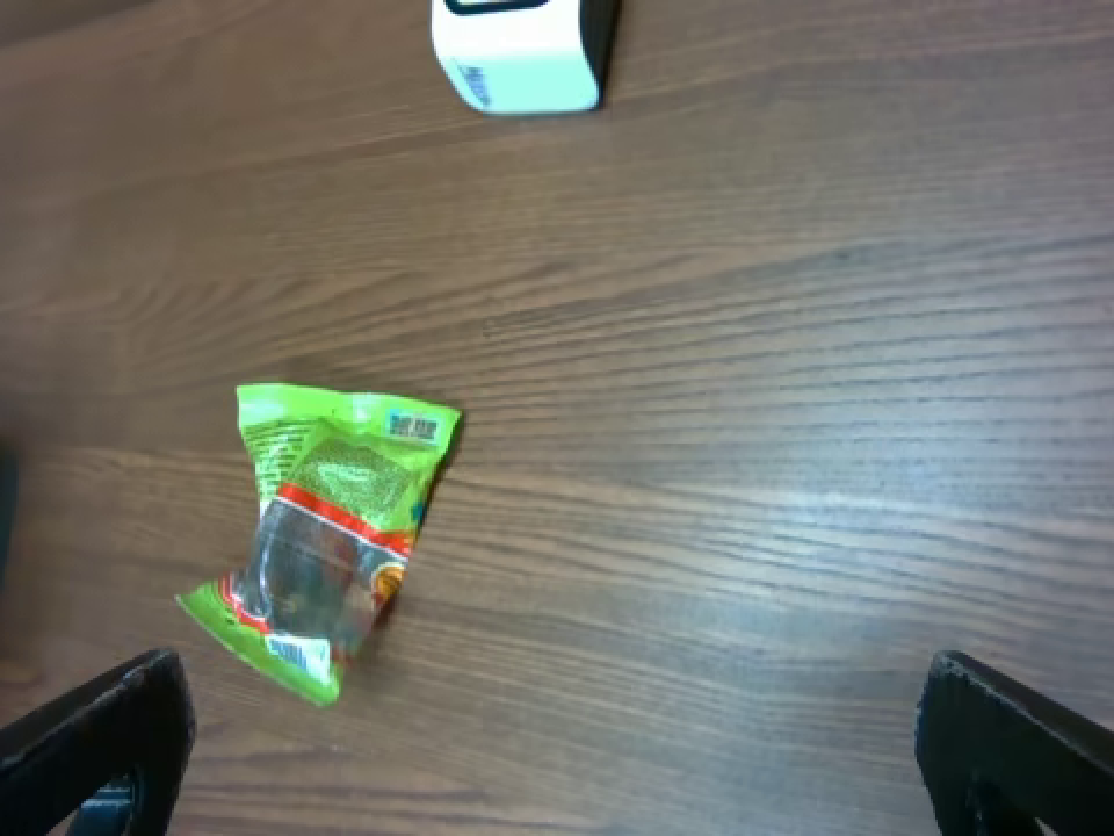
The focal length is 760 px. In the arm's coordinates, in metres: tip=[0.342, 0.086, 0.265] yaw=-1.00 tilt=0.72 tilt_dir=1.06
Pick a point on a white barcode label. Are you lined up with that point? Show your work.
White barcode label: pixel (302, 651)
Where the gripper would land if it went straight down: (781, 599)
Offset right in the image ≈ -0.224 m
Offset up in the image ≈ -0.029 m
Image right, in the arm's axes = (cos(yaw), sin(yaw)) = (cos(-1.00), sin(-1.00)) = (0.540, -0.841)
Image up, in the arm's axes = (-sin(yaw), cos(yaw)) = (0.841, 0.540)
Move = offset right · image right + offset up · image up = -0.224 · (0.540, -0.841) + (-0.029) · (0.841, 0.540) = (-0.145, 0.173) m
Target = tip + move = (0.342, 0.086) + (-0.145, 0.173) = (0.197, 0.259) m
Length of the move = √((-0.145)² + 0.173²) = 0.226 m
Lined up (within 0.02 m)? 0.226 ≥ 0.02, so no
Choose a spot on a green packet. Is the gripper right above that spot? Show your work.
Green packet: pixel (349, 451)
Where the gripper would land if it went straight down: (781, 599)
Offset right in the image ≈ -0.228 m
Offset up in the image ≈ 0.075 m
Image right, in the arm's axes = (cos(yaw), sin(yaw)) = (cos(-1.00), sin(-1.00)) = (0.540, -0.841)
Image up, in the arm's axes = (-sin(yaw), cos(yaw)) = (0.841, 0.540)
Move = offset right · image right + offset up · image up = -0.228 · (0.540, -0.841) + 0.075 · (0.841, 0.540) = (-0.060, 0.232) m
Target = tip + move = (0.342, 0.086) + (-0.060, 0.232) = (0.282, 0.318) m
Length of the move = √((-0.060)² + 0.232²) = 0.240 m
Lined up (within 0.02 m)? 0.240 ≥ 0.02, so no
